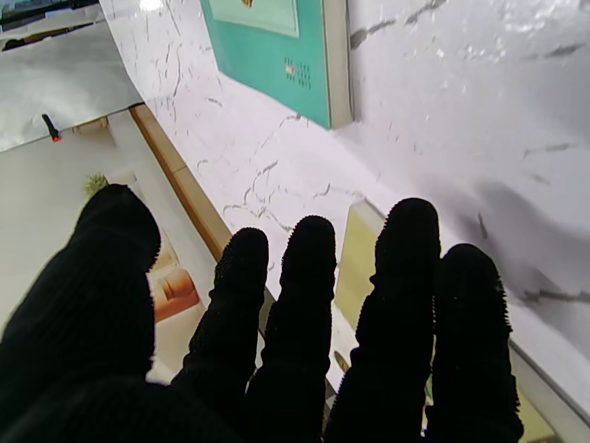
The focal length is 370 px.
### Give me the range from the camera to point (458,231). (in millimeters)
137 mm

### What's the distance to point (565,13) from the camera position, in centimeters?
8.1 cm

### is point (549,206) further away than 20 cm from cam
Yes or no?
no

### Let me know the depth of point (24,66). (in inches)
90.0 in

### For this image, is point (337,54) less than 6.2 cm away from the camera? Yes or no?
no

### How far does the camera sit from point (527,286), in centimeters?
12.0 cm

